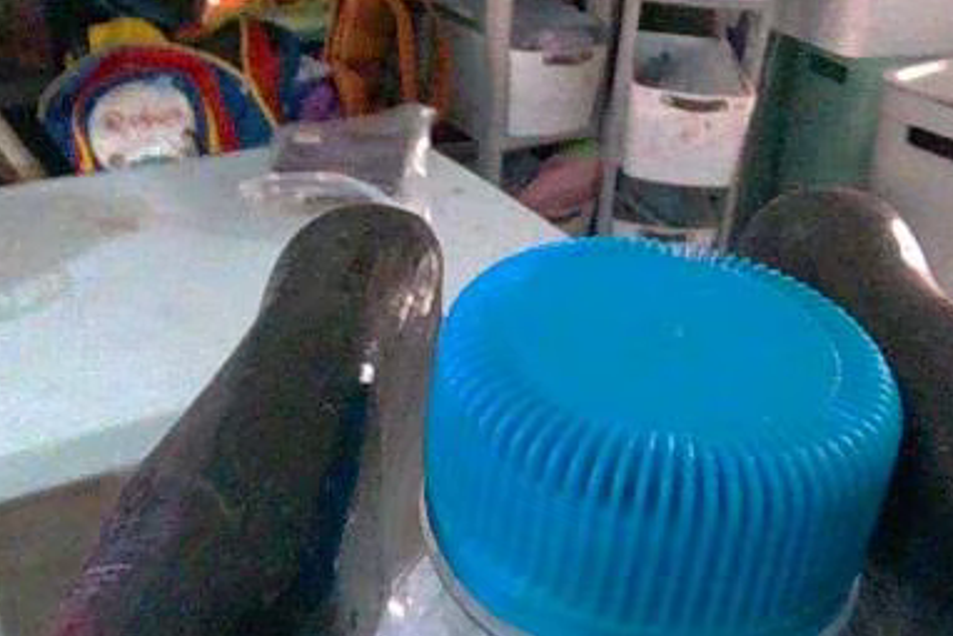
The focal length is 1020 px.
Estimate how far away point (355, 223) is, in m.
0.092
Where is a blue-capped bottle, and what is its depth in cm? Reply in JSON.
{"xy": [662, 430], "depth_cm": 6.1}
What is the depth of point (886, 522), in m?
0.072
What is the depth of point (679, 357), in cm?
6.7
